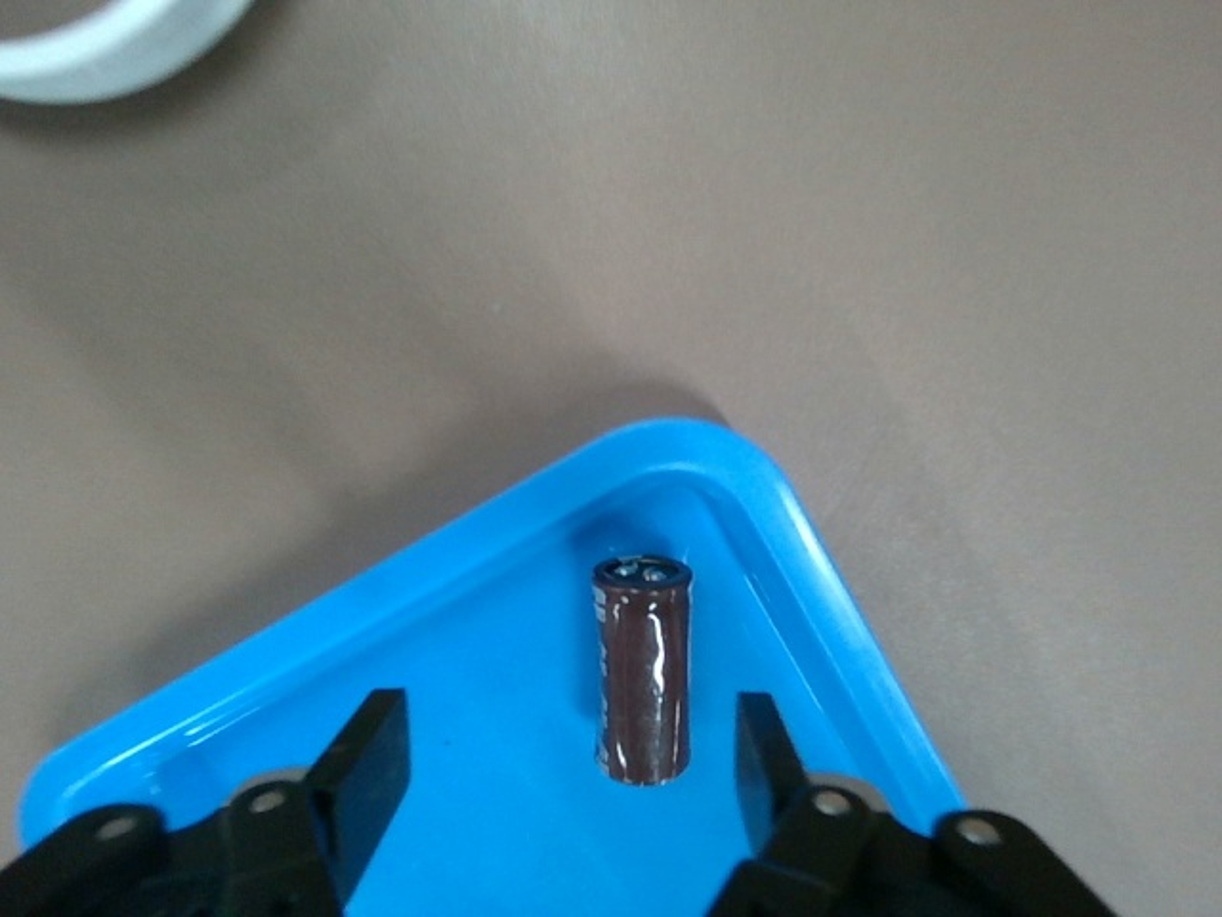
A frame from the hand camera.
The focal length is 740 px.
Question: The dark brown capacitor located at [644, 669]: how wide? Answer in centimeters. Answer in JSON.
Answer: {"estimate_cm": 2.5}

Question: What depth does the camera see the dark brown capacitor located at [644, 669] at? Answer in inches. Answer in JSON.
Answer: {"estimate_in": 8.3}

